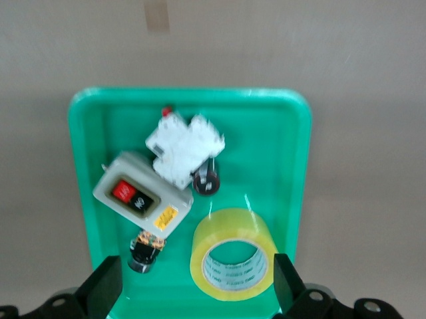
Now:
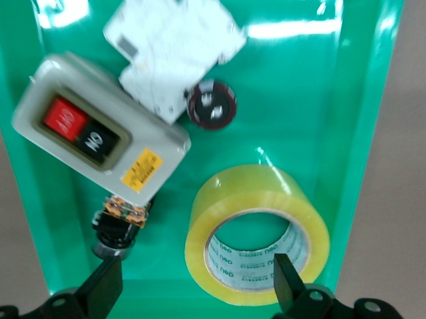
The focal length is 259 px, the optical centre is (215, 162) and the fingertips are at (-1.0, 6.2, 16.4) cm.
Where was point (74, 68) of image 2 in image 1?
[130, 163]
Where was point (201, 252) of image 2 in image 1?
[200, 266]
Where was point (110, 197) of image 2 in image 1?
[143, 232]
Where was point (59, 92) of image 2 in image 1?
[122, 177]
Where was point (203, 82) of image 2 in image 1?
[201, 170]
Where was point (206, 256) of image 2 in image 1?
[203, 268]
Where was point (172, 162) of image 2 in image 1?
[182, 213]
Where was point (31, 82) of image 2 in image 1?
[103, 169]
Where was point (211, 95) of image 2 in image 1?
[205, 178]
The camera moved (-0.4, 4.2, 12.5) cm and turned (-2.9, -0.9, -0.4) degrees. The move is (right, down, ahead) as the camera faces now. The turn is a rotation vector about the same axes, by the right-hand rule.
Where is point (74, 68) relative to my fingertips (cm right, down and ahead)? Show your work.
Same point in image 1: (130, 163)
Lens distortion: small
With the camera's turn undone = (130, 163) rotated by (2.9, 0.9, 0.4) degrees = (134, 149)
Disparity in y = 149 - 68 = 81 px
Pixels from centre = 149 - 162 = -13 px
Depth = (focal length * move down - pixels from centre * move ahead) / disparity = (259 * 4.2 - (-13) * 12.5) / 81 = (1087.8 - (-162.5)) / 81 = 1250.3 / 81 = 15.4 cm
Right of the camera = (x - centre x) * depth / focal length = (74 - 215) * 15.4 / 259 = -8.4 cm
Down from the camera = (y - centre y) * depth / focal length = (68 - 162) * 15.4 / 259 = -5.6 cm
Offset = (right, down, depth) - fingertips = (-8.4, -5.6, 15.4) - (-1.0, 6.2, 16.4) = (-7.4, -11.8, -1.0) cm
Between the fingers? no
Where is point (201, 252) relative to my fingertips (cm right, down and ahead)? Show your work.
Same point in image 1: (200, 266)
Lens distortion: small
With the camera's turn undone = (200, 266) rotated by (2.9, 0.9, 0.4) degrees = (204, 251)
Disparity in x = 204 - 201 = 3 px, too small to triangulate
Depth by eye ~ 19.5 cm
Right of the camera = (x - centre x) * depth / focal length = (201 - 215) * 19.5 / 259 = -1.1 cm
Down from the camera = (y - centre y) * depth / focal length = (252 - 162) * 19.5 / 259 = 6.8 cm
Offset = (right, down, depth) - fingertips = (-1.1, 6.8, 19.5) - (-1.0, 6.2, 16.4) = (-0.1, 0.6, 3.1) cm
Between the fingers? no
